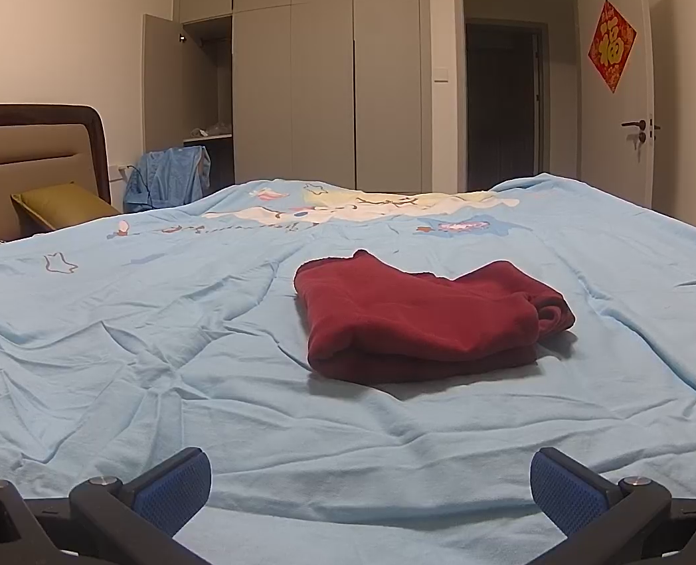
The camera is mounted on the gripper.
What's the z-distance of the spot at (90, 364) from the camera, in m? approx. 0.398 meters
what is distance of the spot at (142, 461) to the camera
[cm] approx. 27.4 centimeters
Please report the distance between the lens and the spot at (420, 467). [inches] approx. 10.9 inches
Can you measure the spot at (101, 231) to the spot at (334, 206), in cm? approx. 81.0 centimeters
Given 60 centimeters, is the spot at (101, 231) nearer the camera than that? no
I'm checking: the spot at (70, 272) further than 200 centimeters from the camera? no
